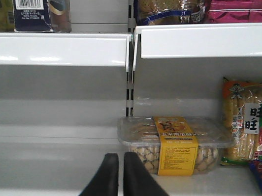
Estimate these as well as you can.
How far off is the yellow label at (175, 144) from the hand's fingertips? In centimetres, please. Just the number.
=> 38.3
